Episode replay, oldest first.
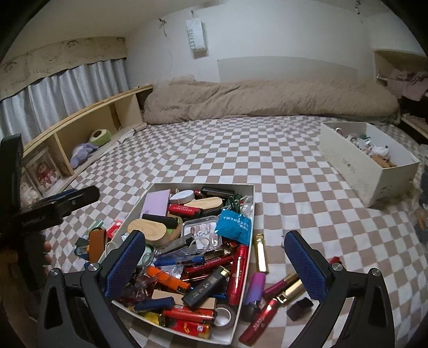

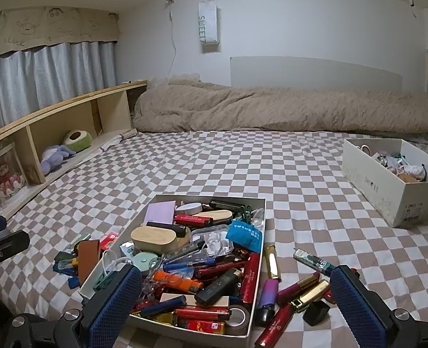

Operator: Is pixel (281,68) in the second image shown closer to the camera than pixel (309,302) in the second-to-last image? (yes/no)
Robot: no
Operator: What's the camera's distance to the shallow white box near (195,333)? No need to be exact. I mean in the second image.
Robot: 21 centimeters
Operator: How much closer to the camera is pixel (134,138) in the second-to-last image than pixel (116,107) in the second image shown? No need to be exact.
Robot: 35 centimeters
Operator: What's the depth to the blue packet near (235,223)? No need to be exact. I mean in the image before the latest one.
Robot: 28 centimeters
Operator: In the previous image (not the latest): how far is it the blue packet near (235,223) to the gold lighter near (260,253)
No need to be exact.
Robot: 7 centimeters
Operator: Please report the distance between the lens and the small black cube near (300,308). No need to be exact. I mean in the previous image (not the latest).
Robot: 16 centimeters
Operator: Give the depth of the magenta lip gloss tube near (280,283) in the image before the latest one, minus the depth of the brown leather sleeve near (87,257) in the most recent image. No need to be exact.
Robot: -16 centimeters
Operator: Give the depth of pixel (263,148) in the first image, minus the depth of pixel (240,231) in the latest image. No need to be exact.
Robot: 20 centimeters
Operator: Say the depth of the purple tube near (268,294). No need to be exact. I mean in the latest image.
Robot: 29 centimeters
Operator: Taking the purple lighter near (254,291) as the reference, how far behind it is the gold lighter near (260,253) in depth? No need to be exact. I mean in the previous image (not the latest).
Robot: 6 centimeters
